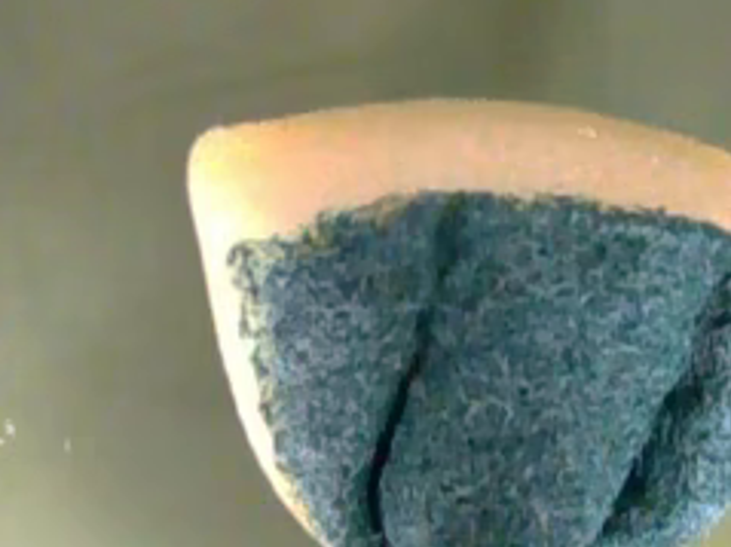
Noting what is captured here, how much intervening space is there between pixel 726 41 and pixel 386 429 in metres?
0.07

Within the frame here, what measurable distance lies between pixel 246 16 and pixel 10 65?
0.103ft

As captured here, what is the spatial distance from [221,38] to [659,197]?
0.07 metres

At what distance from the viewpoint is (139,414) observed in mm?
142

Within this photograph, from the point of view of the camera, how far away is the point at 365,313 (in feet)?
0.25

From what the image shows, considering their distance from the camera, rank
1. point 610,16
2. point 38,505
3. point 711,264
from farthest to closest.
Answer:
point 38,505
point 610,16
point 711,264

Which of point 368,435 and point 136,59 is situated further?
point 136,59

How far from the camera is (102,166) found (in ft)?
0.45

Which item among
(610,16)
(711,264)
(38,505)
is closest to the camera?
(711,264)

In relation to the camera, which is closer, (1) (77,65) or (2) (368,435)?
(2) (368,435)

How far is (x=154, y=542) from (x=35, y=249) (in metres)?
0.04

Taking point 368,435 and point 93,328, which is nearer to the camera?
point 368,435

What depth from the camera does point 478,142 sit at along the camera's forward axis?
0.08 meters

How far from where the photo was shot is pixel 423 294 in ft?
0.25

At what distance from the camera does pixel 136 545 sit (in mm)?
146

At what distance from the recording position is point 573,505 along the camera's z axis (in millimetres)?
78

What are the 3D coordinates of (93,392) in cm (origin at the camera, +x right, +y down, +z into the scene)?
(-3.7, 1.6, 14.3)

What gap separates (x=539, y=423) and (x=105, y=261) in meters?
0.08

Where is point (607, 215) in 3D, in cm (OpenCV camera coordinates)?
(1.8, -0.4, 7.3)

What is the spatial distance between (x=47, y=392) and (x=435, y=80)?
0.224 ft

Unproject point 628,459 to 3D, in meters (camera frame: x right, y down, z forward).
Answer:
(0.021, 0.015, 0.079)

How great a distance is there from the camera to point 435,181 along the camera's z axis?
0.08 meters

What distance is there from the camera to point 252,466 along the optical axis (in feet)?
0.47
